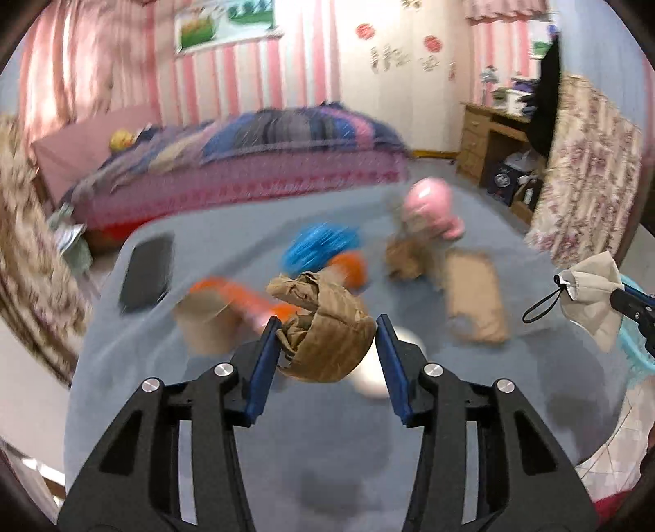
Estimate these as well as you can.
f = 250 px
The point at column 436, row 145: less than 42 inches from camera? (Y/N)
N

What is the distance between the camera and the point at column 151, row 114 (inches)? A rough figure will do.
83

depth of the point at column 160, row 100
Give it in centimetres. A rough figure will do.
215

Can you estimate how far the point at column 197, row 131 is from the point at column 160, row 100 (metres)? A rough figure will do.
1.55

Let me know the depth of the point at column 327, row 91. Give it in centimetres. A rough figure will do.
254

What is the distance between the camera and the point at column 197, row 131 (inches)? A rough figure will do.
63

